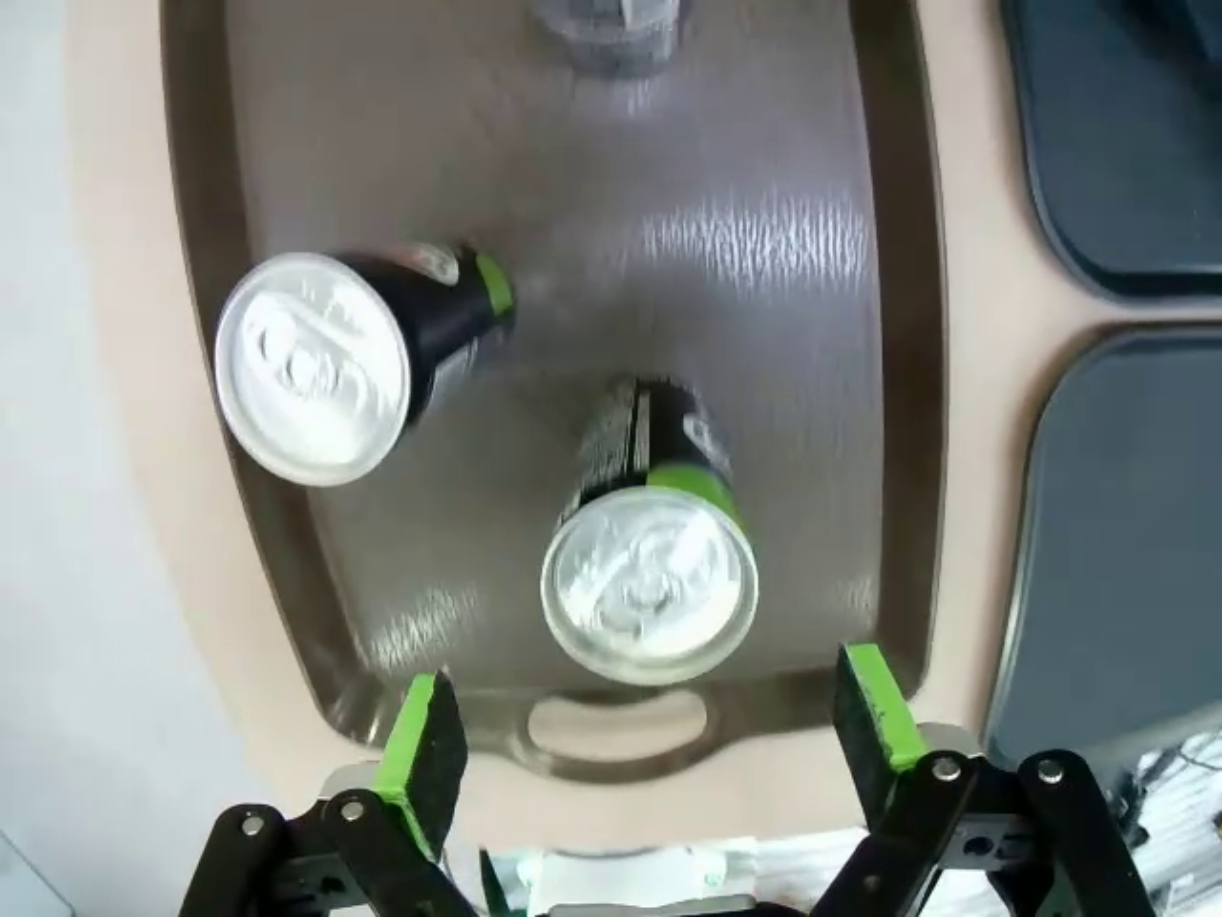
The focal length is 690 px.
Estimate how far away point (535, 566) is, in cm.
29.6
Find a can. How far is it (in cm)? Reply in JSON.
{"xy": [652, 577], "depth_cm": 16.4}
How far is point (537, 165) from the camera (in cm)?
23.1
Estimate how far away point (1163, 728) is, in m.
0.34
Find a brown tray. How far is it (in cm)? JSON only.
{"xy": [718, 220], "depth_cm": 23.7}
